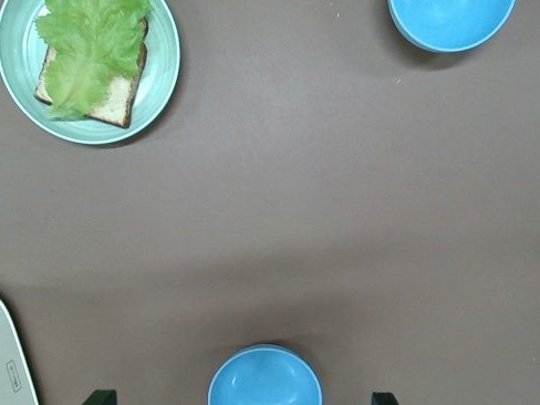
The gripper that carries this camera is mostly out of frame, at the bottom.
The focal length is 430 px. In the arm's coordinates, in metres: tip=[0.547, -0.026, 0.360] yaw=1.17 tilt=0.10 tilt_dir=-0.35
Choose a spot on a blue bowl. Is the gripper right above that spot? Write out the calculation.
Blue bowl: at (263, 394)
Where the gripper would land: (263, 236)
Error right in the picture ≈ -0.005 m
Error up in the picture ≈ -0.202 m
Picture right, in the arm's axes = (cos(yaw), sin(yaw)) = (cos(1.17), sin(1.17)) = (0.390, 0.921)
Picture up, in the arm's axes = (-sin(yaw), cos(yaw)) = (-0.921, 0.390)
Move = error right × picture right + error up × picture up = -0.005 × (0.390, 0.921) + (-0.202) × (-0.921, 0.390) = (0.184, -0.083) m
Goal = tip + move = (0.547, -0.026) + (0.184, -0.083) = (0.731, -0.109) m
Length of the move = √(0.184² + (-0.083)²) = 0.202 m
Lined up (within 0.02 m)? 0.202 ≥ 0.02, so no
